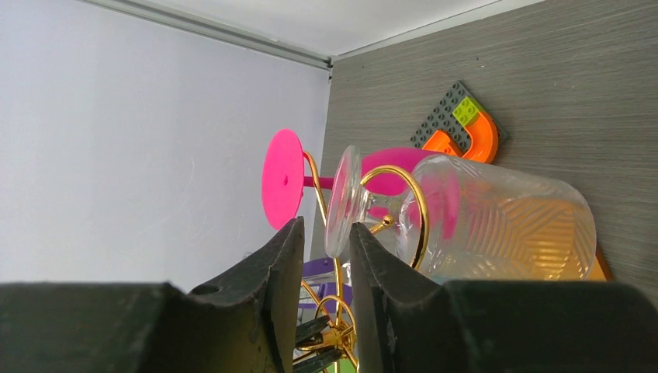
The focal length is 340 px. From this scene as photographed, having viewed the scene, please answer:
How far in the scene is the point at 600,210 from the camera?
36.2 centimetres

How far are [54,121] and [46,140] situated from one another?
0.04m

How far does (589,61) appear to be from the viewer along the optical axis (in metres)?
0.38

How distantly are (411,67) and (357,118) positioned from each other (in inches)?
6.72

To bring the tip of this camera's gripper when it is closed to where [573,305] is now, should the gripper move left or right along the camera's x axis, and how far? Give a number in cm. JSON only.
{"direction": "right", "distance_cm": 2.7}

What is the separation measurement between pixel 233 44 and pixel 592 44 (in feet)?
2.22

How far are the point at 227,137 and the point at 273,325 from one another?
778 millimetres

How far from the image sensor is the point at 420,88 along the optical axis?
1.936ft

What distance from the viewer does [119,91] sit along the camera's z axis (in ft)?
2.21

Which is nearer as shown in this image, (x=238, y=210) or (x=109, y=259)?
(x=109, y=259)

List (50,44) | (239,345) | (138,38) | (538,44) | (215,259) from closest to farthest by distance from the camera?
(239,345)
(538,44)
(50,44)
(138,38)
(215,259)

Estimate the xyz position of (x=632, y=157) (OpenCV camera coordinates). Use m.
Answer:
(0.311, -0.031, 0.343)

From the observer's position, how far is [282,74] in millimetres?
851

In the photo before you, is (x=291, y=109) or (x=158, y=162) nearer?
(x=158, y=162)

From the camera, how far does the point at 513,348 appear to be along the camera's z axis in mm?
31

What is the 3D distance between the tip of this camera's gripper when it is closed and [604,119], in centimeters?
38.2

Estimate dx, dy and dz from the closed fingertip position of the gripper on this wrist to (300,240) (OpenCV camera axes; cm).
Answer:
(-0.9, 0.4, -1.9)

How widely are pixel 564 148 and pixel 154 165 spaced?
741mm

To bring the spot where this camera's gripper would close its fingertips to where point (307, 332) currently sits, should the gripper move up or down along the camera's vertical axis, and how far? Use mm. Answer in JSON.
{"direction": "down", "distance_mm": 74}

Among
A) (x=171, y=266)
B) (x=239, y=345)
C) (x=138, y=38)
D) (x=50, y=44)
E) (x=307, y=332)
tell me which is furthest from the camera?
(x=171, y=266)

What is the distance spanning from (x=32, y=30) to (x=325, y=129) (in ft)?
1.95

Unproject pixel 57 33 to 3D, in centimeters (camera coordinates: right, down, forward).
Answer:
(-50.2, -28.3, 61.0)

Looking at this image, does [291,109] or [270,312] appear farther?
[291,109]

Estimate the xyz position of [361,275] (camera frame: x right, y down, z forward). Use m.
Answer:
(0.008, 0.024, 0.092)

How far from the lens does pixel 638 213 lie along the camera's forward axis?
1.106 ft

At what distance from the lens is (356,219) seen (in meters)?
0.17

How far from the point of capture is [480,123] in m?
0.47
